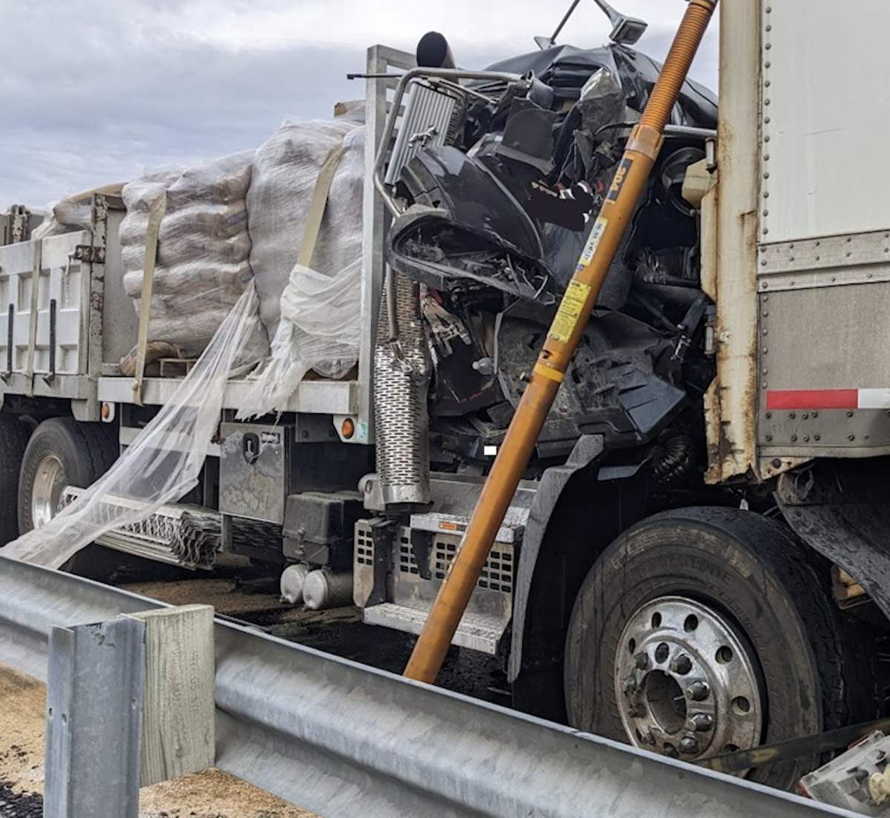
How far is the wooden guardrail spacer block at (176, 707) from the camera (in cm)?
219.5
